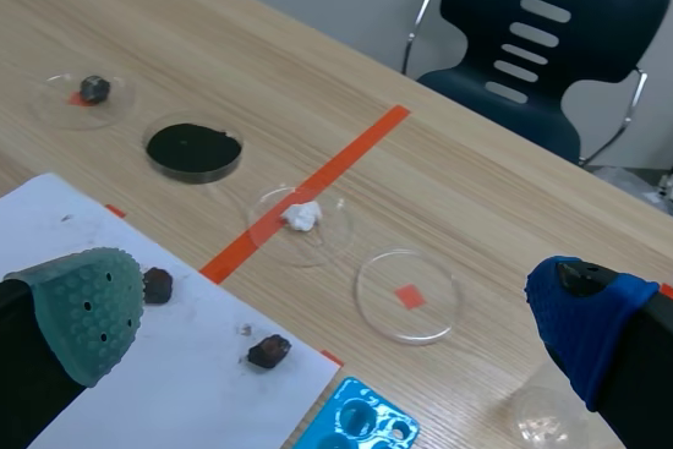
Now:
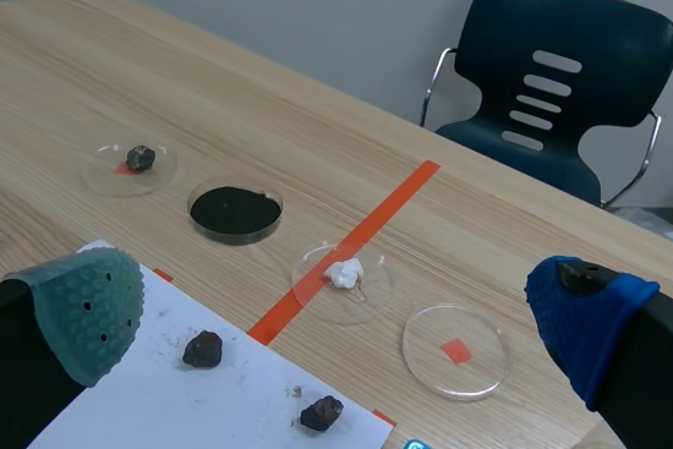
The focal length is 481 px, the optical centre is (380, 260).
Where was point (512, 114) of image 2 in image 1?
[496, 64]
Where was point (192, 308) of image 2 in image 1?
[143, 245]
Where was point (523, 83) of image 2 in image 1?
[509, 31]
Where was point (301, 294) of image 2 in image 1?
[257, 235]
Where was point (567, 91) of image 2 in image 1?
[554, 41]
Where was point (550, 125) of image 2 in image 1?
[534, 77]
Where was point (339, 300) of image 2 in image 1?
[295, 242]
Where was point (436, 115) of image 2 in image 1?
[418, 62]
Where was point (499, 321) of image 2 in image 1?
[456, 269]
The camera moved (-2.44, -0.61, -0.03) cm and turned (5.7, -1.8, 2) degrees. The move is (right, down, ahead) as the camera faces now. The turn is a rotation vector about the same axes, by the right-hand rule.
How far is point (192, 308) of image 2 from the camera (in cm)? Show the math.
Match in image 1: (143, 245)
Lens distortion: small
Corrected for the turn = (143, 245) rotated by (-5.7, 1.8, -2) degrees = (161, 301)
Shift in x = 161 − 192 = -31 px
Pixels from centre = 161 − 380 = -219 px
Depth = (focal length × move right − pixels from centre × move ahead) ÷ shift = (481 × (-2.44) − (-219) × (-0.03)) ÷ (-31) = (-1173.64 − 6.57) ÷ (-31) = -1180.21 ÷ (-31) = 38.1 cm
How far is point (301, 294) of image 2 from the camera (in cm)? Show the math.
Match in image 1: (257, 235)
Lens distortion: small
Corrected for the turn = (257, 235) rotated by (-5.7, 1.8, -2) degrees = (273, 287)
Shift in x = 273 − 301 = -28 px
Pixels from centre = 273 − 380 = -107 px
Depth = (focal length × move right − pixels from centre × move ahead) ÷ shift = (481 × (-2.44) − (-107) × (-0.03)) ÷ (-28) = (-1173.64 − 3.21) ÷ (-28) = -1176.85 ÷ (-28) = 42.0 cm
